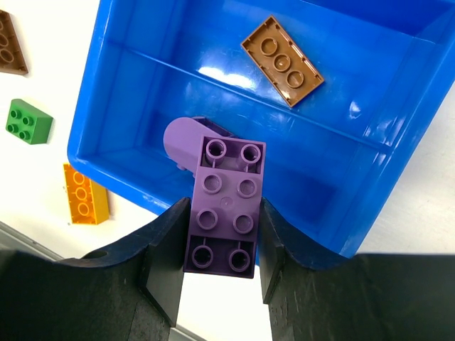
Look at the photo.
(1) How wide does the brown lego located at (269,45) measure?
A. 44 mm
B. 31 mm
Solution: B
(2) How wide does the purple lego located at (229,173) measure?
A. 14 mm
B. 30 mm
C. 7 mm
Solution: B
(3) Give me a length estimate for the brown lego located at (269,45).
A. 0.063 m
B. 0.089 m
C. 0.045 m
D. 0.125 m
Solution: A
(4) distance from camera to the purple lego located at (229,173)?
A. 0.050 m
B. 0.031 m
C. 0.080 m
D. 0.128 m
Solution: D
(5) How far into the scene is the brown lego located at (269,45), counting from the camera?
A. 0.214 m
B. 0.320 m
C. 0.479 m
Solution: A
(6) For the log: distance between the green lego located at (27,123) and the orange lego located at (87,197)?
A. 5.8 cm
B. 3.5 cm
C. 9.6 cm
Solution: C
